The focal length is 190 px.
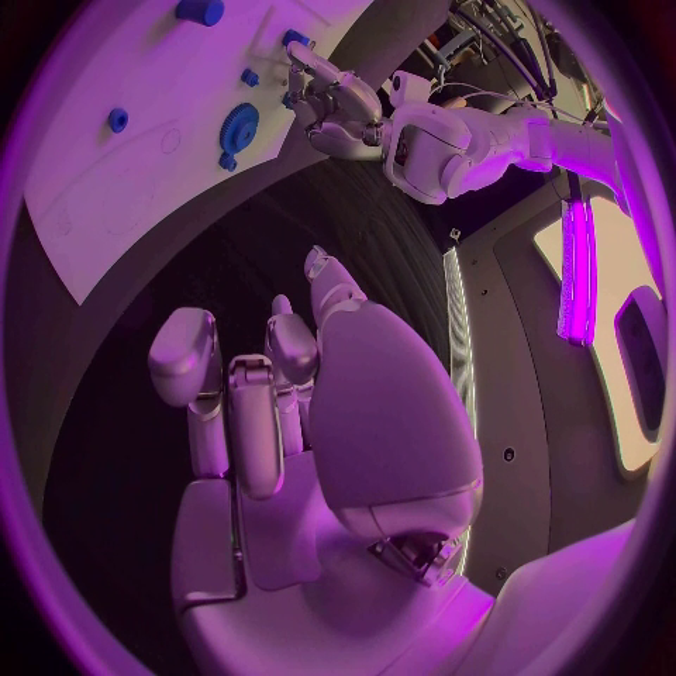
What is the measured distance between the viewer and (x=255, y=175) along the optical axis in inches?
12.31

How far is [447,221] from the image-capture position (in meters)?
2.457

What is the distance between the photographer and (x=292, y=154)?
376 millimetres

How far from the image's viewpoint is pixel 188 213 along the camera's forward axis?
0.686ft

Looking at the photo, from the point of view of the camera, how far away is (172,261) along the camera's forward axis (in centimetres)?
23.6

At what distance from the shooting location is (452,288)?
210.0cm

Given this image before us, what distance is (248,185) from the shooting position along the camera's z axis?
0.315 meters

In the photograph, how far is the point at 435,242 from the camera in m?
2.618
